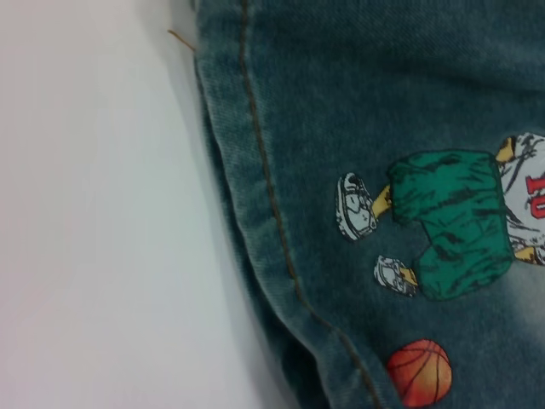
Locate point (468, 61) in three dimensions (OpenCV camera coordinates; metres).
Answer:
(0.077, -0.056, 0.200)

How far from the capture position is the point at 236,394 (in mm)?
168

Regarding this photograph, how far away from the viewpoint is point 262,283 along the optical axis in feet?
0.563

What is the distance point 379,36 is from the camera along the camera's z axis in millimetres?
185

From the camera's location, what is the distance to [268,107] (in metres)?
0.176

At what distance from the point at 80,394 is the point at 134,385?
0.015 meters

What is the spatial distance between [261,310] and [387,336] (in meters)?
0.051

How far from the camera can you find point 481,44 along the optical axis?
20.1 cm

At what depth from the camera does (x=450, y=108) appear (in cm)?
21.6

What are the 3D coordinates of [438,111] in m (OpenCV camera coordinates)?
(0.070, -0.039, 0.213)

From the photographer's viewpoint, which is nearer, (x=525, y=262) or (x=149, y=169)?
(x=149, y=169)

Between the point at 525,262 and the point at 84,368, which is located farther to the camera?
the point at 525,262

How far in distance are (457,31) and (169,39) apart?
0.107 m

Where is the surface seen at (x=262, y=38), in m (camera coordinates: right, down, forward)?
(-0.001, -0.056, 0.173)

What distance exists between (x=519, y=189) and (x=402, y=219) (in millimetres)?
66

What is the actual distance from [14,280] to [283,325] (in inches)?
3.31

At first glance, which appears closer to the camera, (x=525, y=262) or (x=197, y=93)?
(x=197, y=93)

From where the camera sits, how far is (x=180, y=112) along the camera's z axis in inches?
6.49

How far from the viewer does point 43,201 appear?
146 mm

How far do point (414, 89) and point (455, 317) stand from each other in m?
0.093

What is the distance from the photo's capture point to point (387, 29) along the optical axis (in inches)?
7.27
